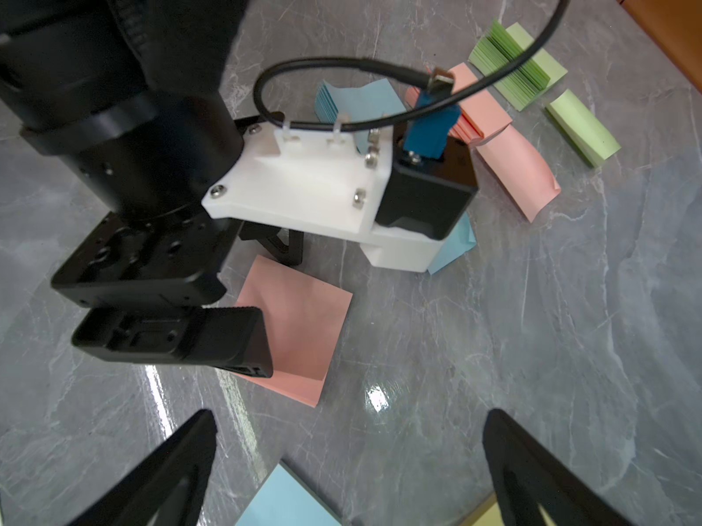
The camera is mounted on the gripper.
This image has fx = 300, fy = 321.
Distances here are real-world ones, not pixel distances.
Question: Any idea how far pixel (x=555, y=381) is from pixel (x=209, y=193)? Reply in plain English.
Answer: Roughly 26.5 cm in a straight line.

Question: Any idea how far pixel (x=524, y=222) is from pixel (x=281, y=426)? Reply in plain English.
Answer: Roughly 25.1 cm in a straight line.

Question: Any idea how far pixel (x=415, y=375) is from pixel (x=668, y=113)? Reply in plain English.
Answer: Roughly 39.7 cm in a straight line.

Question: From where this photo was taken, how far away is pixel (x=209, y=193)? Reply in plain English.
Answer: About 10.4 cm.

Question: Could you estimate how far pixel (x=628, y=409) is from the camera? Reply in plain English.
Answer: 23.0 cm or so.

